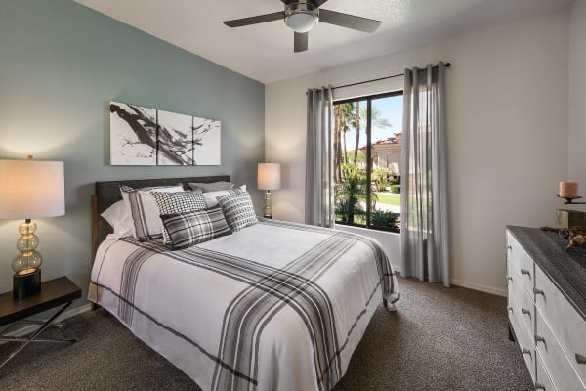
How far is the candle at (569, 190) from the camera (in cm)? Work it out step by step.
Edge pixels: (558, 190), (578, 190)
Physical size ≈ 13.6 cm
Size in pixels = 578 - 558 = 20 px
Focal length ≈ 250 px
Distance = focal length * physical size / size in pixels = 250 * 13.6 / 20 = 170.0 cm
